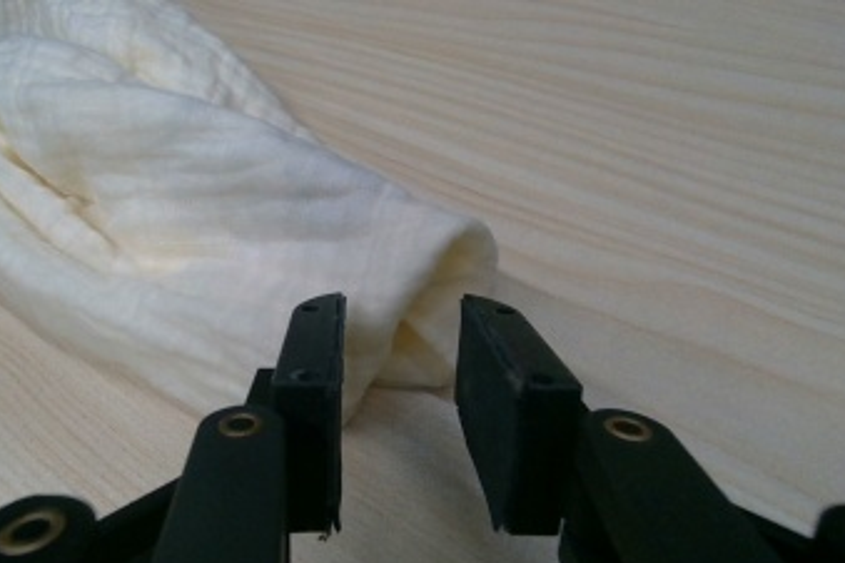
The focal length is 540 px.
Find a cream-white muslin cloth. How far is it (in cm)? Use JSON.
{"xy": [148, 210], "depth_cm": 13.6}
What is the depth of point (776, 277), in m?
0.137
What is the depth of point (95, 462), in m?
0.131
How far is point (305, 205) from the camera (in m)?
0.116
